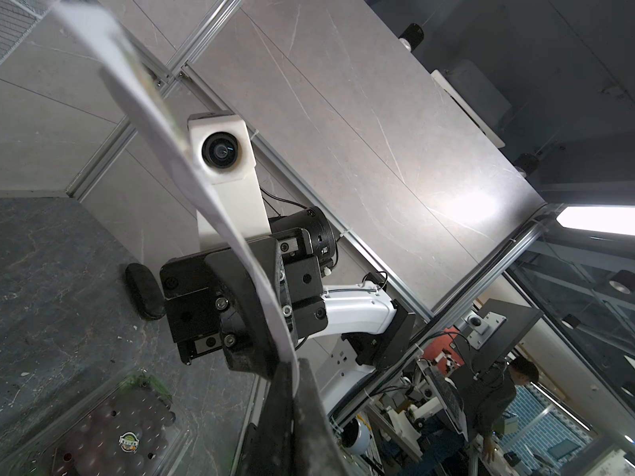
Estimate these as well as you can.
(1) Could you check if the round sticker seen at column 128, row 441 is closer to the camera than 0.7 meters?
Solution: Yes
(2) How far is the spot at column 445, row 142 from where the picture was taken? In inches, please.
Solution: About 31.8 inches
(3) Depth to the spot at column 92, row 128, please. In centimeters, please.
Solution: About 62.6 centimeters
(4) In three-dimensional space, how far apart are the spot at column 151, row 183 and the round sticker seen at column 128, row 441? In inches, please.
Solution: About 25.1 inches
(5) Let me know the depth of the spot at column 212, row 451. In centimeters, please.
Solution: About 50.8 centimeters
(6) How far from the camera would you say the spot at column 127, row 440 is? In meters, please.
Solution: About 0.325 meters
